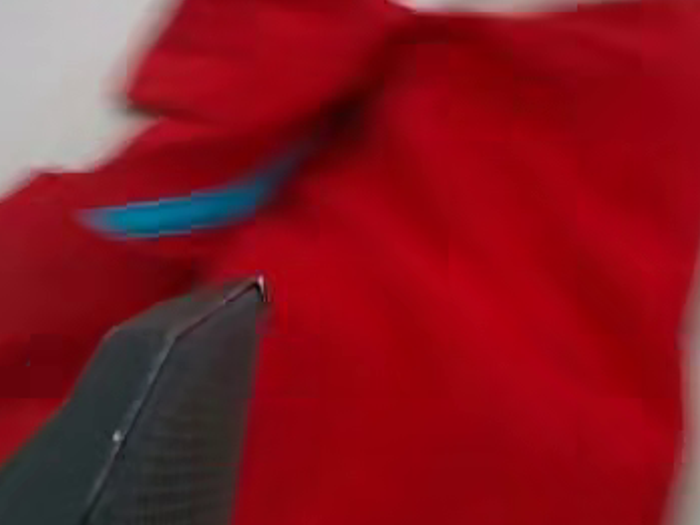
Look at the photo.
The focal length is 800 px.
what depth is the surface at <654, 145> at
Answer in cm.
22.2 cm

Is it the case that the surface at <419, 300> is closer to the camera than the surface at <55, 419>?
no

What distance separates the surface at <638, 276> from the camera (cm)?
19.2 cm

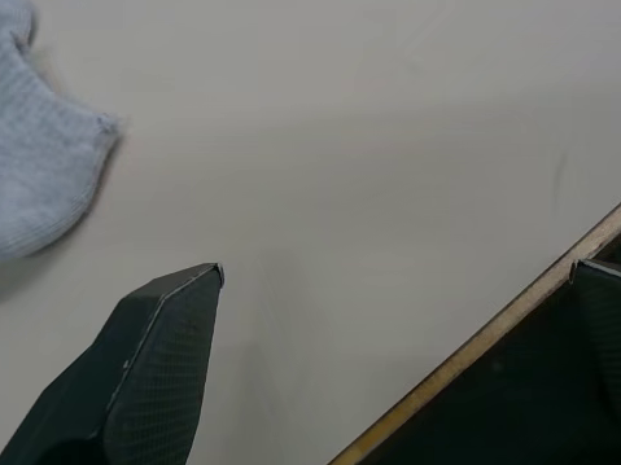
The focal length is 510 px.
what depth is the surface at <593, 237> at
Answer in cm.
10.3 cm

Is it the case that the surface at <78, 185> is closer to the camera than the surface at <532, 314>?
no

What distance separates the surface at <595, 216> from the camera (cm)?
10.5 cm

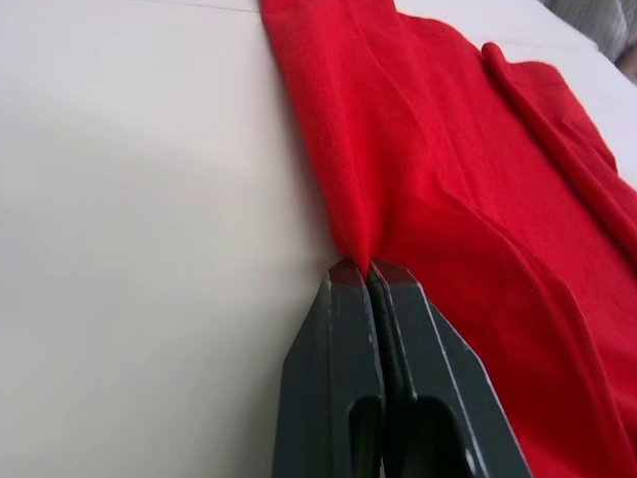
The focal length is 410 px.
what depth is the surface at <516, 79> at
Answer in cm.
22.3 cm

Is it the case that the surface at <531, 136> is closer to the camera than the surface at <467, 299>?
no

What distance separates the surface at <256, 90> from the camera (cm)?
14.2 cm

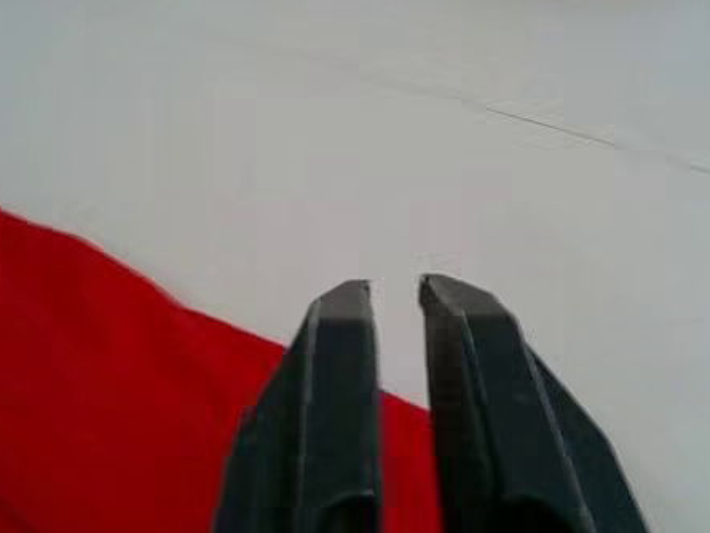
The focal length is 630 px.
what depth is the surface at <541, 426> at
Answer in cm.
6.4 cm

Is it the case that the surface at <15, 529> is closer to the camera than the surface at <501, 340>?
no

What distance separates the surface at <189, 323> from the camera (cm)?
18.9 cm

